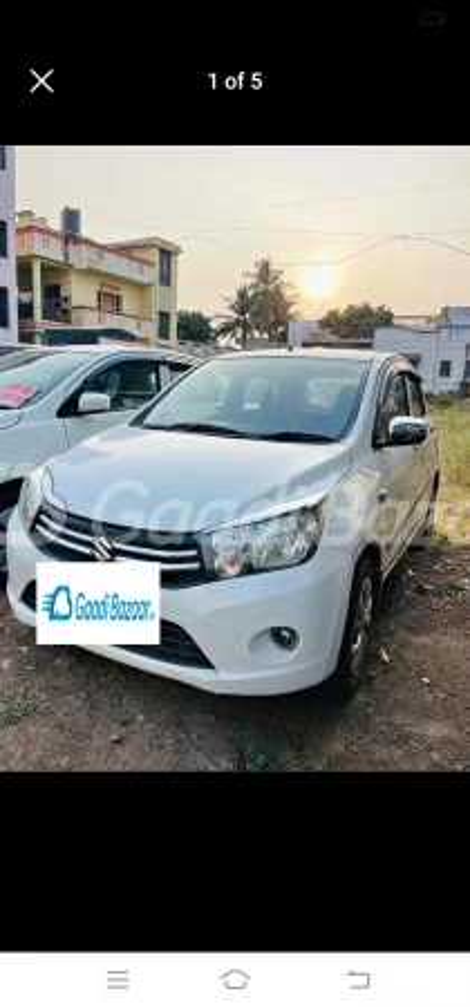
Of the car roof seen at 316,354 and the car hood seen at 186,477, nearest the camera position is the car hood.
